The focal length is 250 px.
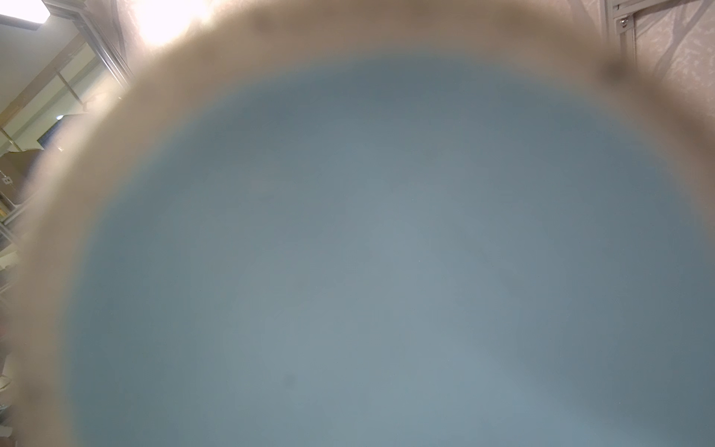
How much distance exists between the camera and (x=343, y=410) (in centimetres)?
6.7

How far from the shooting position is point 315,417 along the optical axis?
0.271ft

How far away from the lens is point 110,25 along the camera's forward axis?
593mm
